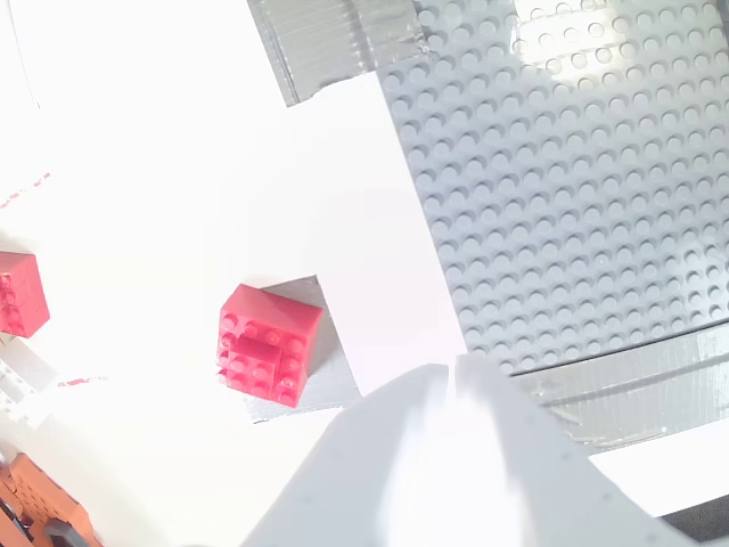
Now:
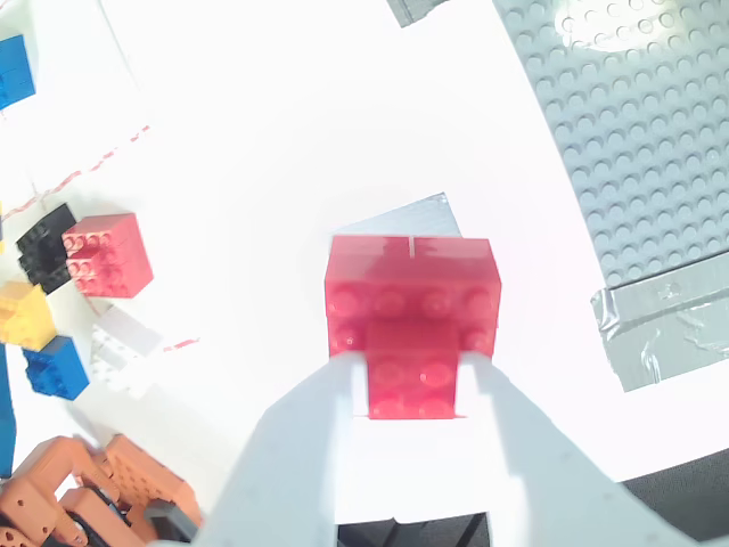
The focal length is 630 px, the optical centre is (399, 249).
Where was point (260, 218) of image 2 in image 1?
[144, 278]
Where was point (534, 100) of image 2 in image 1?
[413, 193]
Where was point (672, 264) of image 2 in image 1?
[547, 363]
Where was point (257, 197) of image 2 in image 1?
[142, 258]
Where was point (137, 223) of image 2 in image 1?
[36, 266]
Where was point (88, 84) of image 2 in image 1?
[0, 125]
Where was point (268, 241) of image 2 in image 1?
[150, 300]
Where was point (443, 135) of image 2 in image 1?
[318, 219]
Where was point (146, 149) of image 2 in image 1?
[46, 197]
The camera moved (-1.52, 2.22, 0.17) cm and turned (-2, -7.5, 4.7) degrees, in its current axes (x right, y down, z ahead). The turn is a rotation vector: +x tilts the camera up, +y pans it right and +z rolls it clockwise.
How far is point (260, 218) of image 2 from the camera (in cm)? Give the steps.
Same point in image 1: (144, 278)
Lens distortion: too large to triangulate
Depth by eye ≈ 23.6 cm
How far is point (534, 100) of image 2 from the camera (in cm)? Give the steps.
Same point in image 1: (413, 193)
Lens distortion: too large to triangulate
Depth by eye ≈ 19.4 cm
